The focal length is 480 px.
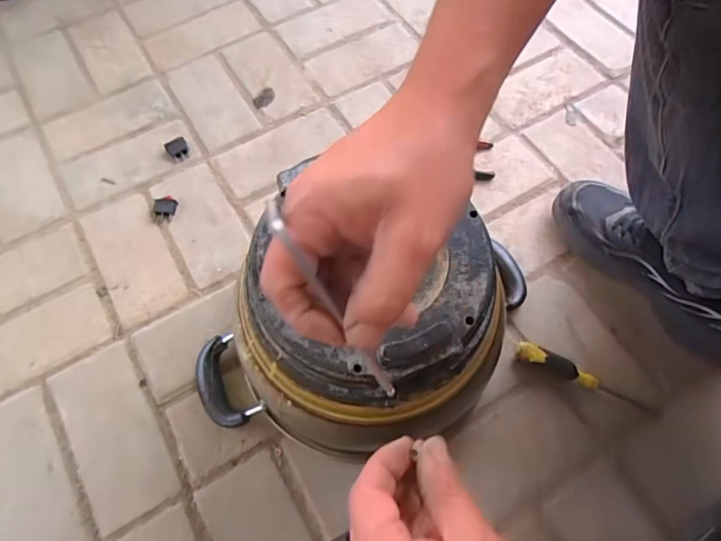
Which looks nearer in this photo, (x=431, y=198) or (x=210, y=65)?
(x=431, y=198)

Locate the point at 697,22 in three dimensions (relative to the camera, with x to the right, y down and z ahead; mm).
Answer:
(199, -146, 281)

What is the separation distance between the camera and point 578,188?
0.61 metres

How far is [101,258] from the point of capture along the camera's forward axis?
0.62 metres

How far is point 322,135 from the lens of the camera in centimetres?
71.7

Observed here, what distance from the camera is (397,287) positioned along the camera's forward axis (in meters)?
0.20

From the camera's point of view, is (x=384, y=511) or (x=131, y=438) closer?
(x=384, y=511)

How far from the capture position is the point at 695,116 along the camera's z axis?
329 millimetres

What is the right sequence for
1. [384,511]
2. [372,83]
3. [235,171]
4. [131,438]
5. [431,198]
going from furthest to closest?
[372,83] → [235,171] → [131,438] → [384,511] → [431,198]

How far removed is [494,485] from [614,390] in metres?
0.18

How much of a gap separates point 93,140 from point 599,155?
2.436 feet

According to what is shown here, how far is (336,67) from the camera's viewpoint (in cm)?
76.3

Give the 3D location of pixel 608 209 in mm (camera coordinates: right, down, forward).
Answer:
(302, -75, 578)

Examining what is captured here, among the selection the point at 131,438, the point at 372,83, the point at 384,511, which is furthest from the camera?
the point at 372,83

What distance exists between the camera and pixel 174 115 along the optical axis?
2.389 feet

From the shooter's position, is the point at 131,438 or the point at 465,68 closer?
the point at 465,68

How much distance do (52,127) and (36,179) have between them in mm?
98

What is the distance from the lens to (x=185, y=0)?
33.31 inches

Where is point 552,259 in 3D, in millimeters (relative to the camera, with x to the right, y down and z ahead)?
(247, -14, 611)

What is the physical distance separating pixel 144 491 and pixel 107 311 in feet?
0.72

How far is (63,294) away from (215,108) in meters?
0.34

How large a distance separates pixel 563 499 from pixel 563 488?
10mm

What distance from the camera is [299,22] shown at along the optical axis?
0.80 meters
